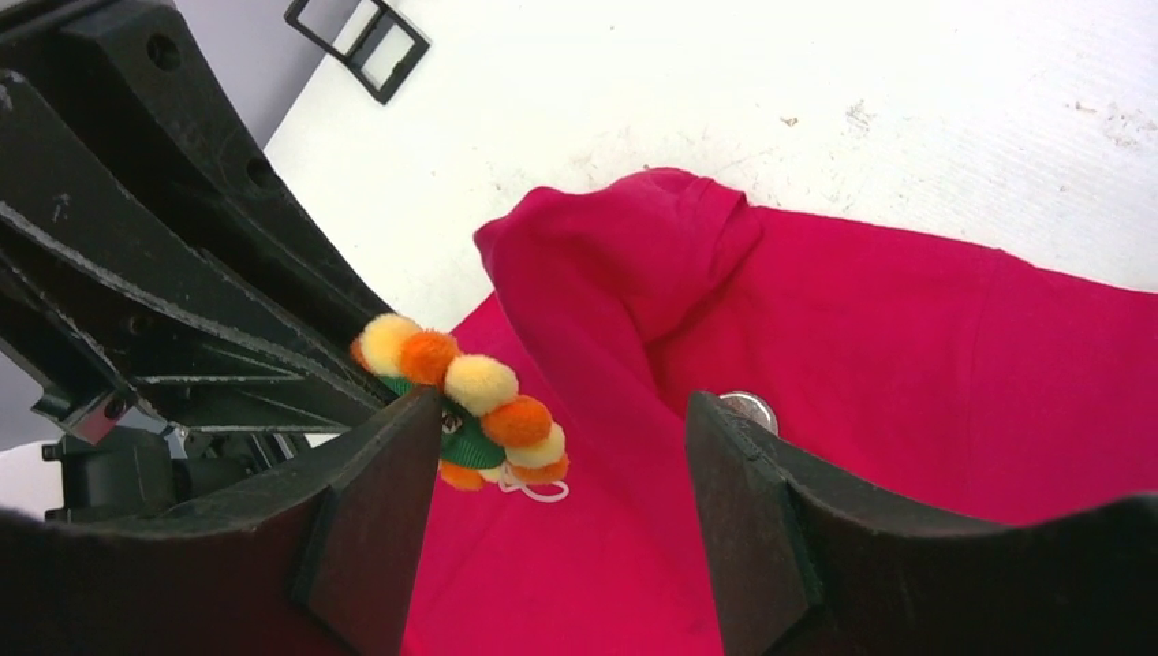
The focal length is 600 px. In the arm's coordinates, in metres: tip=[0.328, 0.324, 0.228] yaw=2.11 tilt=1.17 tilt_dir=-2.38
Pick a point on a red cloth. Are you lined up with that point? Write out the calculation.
Red cloth: pixel (951, 365)
Going straight down, the gripper lands at: (744, 440)
Gap right in the image ≈ 0.106 m
Gap up in the image ≈ 0.035 m
Image right, in the arm's axes = (cos(yaw), sin(yaw)) = (cos(2.11), sin(2.11)) = (-0.513, 0.858)
Image up, in the arm's axes = (-sin(yaw), cos(yaw)) = (-0.858, -0.513)
Move = gap right × image right + gap up × image up = 0.106 × (-0.513, 0.858) + 0.035 × (-0.858, -0.513) = (-0.084, 0.073) m
Target = tip + move = (0.328, 0.324) + (-0.084, 0.073) = (0.244, 0.397) m
Distance to move = √((-0.084)² + 0.073²) = 0.111 m
Lined up (within 0.02 m)? 0.111 ≥ 0.02, so no
